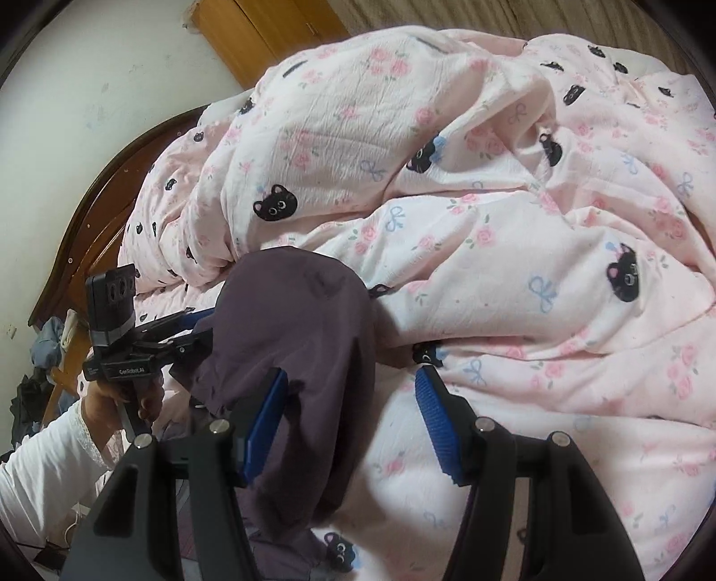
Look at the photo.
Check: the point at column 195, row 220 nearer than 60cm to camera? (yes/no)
yes
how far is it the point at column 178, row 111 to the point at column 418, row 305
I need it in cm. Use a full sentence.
A string stretched from the point at column 178, row 111 to the point at column 418, row 305 would measure 172.5cm.
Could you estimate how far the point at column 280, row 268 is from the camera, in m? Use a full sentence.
The estimated depth of the point at column 280, row 268 from the camera is 0.168m.
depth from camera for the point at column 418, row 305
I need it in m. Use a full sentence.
Looking through the camera, the point at column 418, row 305 is about 0.146m away.
